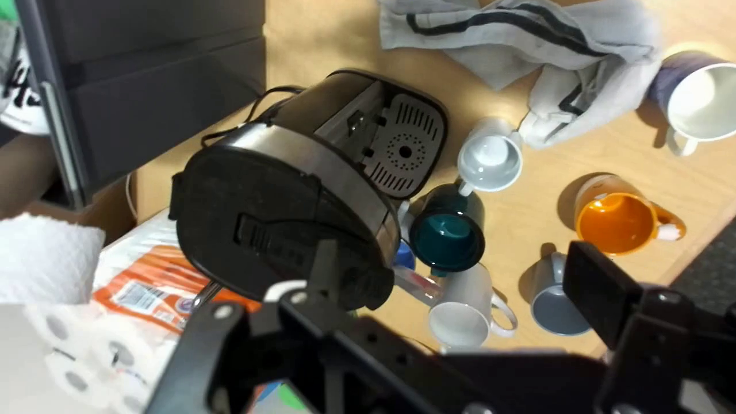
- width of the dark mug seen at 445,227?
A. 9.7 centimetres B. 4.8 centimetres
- A. 9.7 centimetres
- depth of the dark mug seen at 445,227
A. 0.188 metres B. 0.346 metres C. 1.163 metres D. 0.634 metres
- D. 0.634 metres
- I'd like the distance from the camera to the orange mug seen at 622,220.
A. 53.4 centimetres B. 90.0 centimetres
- A. 53.4 centimetres
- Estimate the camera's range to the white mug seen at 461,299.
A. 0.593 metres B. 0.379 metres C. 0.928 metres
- A. 0.593 metres
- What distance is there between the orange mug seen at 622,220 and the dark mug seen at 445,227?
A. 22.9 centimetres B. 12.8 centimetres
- A. 22.9 centimetres
